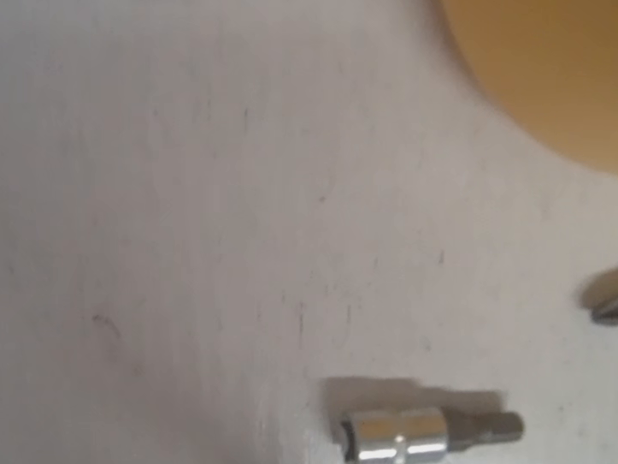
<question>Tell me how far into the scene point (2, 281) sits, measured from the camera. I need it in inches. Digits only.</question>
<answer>3.5</answer>
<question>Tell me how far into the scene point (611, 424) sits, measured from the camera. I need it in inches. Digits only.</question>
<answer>4.9</answer>
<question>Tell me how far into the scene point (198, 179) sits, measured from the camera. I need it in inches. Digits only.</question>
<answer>3.8</answer>
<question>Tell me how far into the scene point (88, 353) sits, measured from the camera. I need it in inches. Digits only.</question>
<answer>3.7</answer>
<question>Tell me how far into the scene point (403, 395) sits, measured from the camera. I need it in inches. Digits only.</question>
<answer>4.3</answer>
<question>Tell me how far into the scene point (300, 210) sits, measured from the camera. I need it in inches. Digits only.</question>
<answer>4.0</answer>
